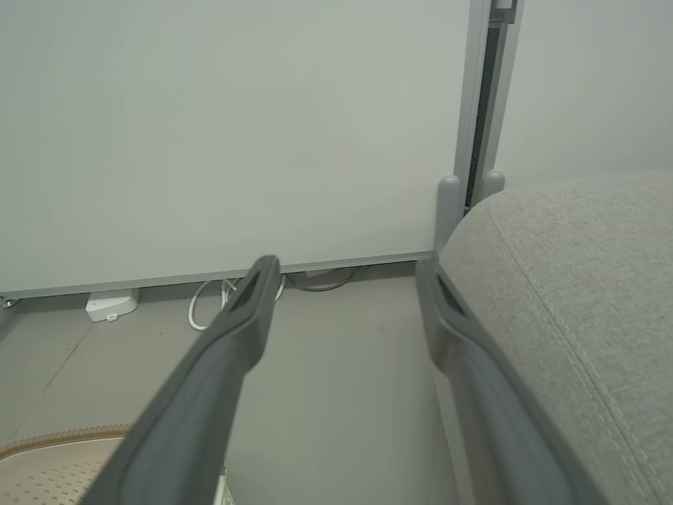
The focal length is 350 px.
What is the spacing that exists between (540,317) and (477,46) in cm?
43.3

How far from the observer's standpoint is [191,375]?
68mm

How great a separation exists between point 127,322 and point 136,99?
0.450 meters

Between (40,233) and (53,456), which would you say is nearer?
(53,456)

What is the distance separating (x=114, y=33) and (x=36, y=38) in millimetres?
109

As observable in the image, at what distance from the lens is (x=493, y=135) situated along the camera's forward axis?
554mm

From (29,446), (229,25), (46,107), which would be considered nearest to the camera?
(29,446)

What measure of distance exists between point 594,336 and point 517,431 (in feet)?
0.564

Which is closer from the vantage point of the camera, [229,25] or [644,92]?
[229,25]

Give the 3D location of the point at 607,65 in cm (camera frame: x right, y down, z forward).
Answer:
(41.4, -28.6, 48.7)

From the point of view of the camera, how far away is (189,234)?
64.2cm

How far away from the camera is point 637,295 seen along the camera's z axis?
189 millimetres

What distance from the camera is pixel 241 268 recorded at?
2.288ft

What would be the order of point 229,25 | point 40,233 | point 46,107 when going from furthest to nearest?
point 40,233, point 46,107, point 229,25

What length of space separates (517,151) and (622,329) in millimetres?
472

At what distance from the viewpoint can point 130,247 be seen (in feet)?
2.146

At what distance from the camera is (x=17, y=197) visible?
23.00 inches

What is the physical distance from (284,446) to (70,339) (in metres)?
0.517

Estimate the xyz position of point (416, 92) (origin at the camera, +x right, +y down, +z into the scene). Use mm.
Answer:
(120, -242, 509)

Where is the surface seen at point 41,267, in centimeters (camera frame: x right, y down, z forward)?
(-58.1, 3.0, 67.4)

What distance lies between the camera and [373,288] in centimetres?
73.6

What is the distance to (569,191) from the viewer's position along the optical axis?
0.300 m
